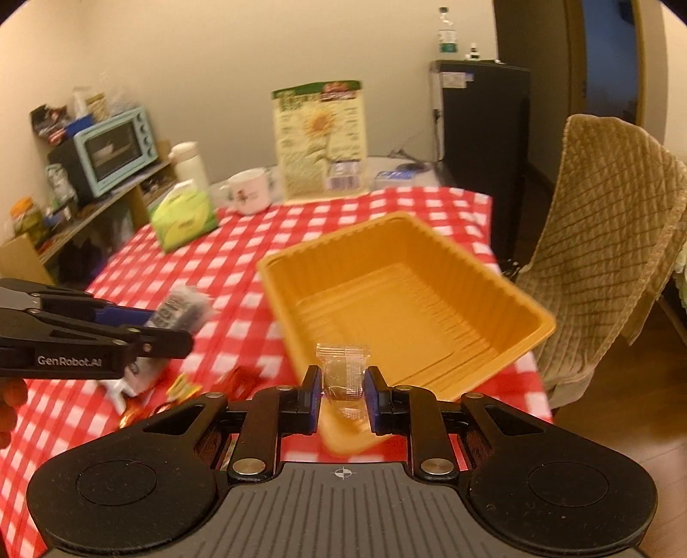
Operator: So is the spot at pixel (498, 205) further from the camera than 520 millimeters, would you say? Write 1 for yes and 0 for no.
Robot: 1
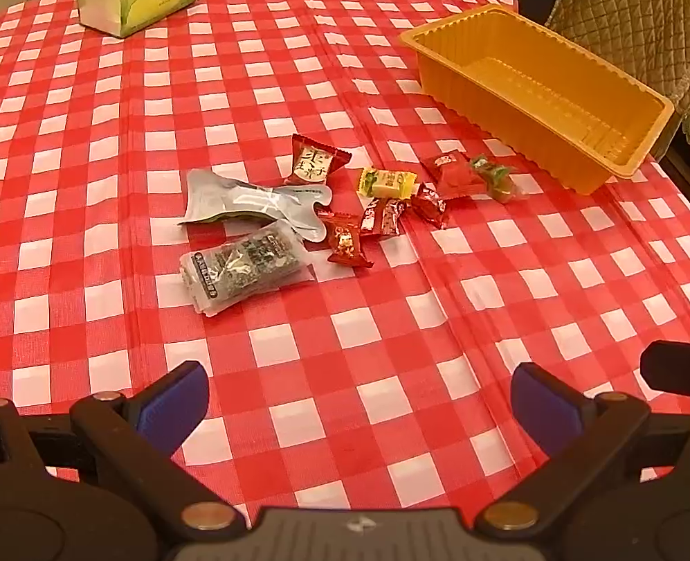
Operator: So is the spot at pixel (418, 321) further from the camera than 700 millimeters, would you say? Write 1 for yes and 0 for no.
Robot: 0
